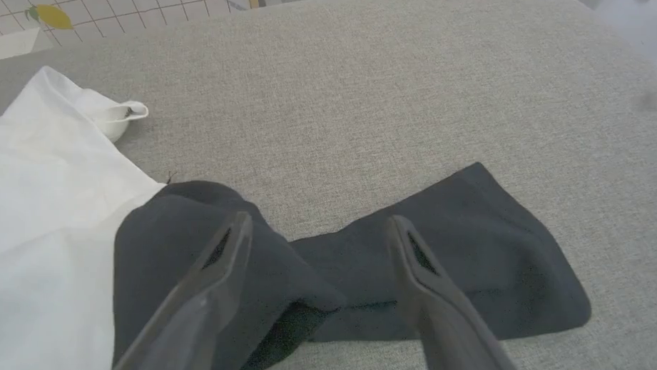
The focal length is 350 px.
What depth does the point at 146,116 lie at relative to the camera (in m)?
0.243

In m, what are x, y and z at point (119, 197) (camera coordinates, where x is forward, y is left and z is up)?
(0.202, 0.124, -0.007)

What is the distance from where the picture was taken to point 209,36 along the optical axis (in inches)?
12.25

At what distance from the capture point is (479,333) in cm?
7.1

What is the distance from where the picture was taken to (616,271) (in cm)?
19.5

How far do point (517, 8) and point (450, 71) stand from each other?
4.88 inches

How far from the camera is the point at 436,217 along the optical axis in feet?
0.650

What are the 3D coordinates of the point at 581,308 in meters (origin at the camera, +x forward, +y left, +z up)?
(0.171, -0.120, -0.058)

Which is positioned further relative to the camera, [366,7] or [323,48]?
[366,7]

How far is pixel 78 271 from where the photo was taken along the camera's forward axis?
0.174m

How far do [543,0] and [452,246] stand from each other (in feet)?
0.985

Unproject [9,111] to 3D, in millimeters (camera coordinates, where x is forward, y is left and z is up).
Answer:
(227, 221, 52)

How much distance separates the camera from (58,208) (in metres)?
0.195

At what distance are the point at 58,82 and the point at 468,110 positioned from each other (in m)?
0.292

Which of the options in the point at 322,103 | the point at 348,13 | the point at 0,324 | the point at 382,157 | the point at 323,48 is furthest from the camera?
the point at 348,13

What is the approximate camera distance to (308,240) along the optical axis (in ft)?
0.619

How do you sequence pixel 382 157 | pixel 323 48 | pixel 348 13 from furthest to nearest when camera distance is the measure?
1. pixel 348 13
2. pixel 323 48
3. pixel 382 157

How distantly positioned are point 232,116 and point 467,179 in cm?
15.9

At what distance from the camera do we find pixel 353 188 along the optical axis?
21.4cm

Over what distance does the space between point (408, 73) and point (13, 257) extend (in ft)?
0.895

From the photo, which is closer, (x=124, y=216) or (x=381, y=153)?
(x=124, y=216)

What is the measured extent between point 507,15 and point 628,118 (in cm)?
13.8
